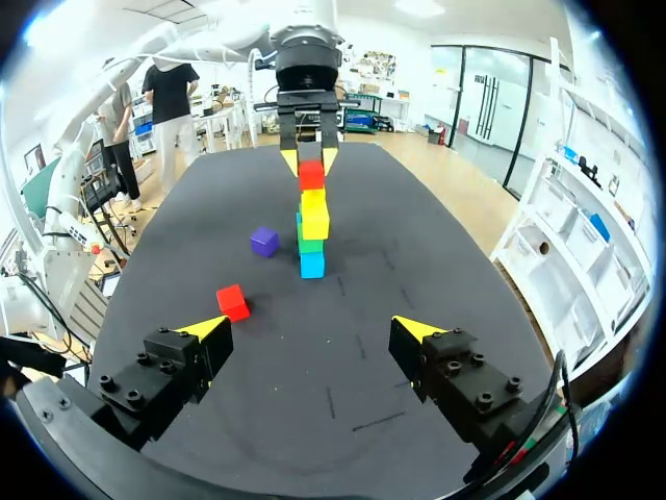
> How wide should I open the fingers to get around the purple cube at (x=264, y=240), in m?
0.042 metres
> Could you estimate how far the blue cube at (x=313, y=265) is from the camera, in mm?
288 millimetres
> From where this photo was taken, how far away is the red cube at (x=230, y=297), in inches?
9.3 inches
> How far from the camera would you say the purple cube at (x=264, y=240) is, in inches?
12.2 inches
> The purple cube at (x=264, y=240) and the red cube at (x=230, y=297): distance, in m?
0.104 metres
